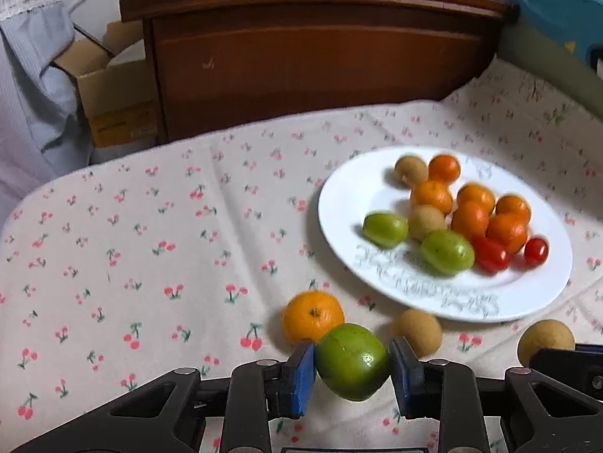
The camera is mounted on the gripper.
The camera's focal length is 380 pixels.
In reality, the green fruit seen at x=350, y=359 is 26 mm wide.
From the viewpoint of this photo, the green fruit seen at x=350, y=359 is 136 mm away.
